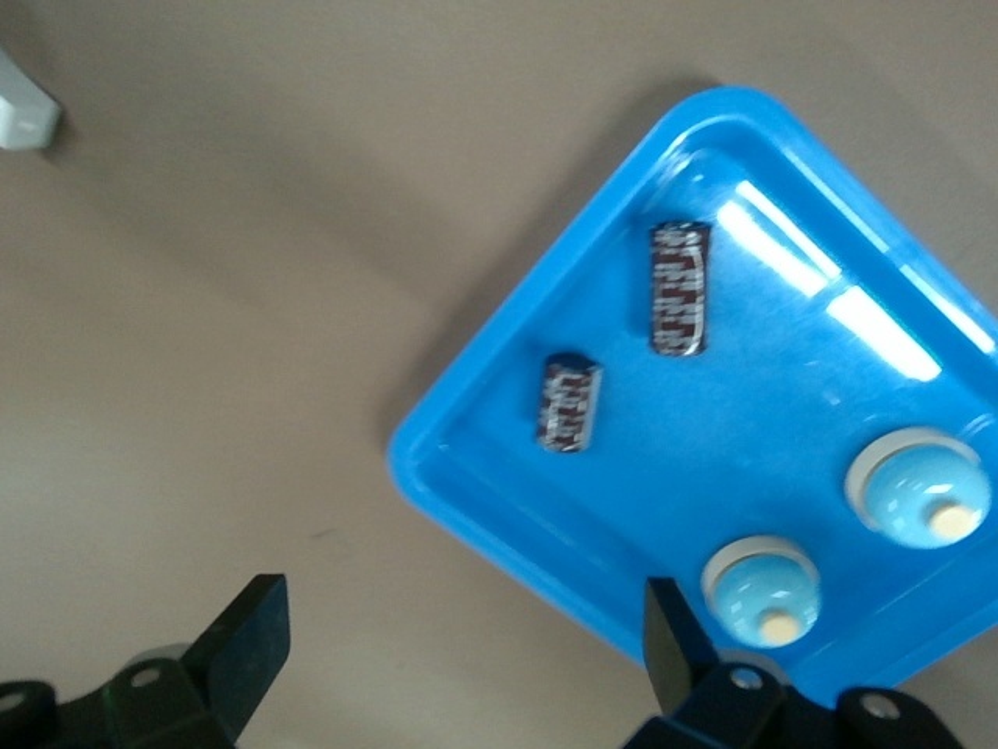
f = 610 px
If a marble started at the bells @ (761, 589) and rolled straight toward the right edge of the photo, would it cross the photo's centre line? no
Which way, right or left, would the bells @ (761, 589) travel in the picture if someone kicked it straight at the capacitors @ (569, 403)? left
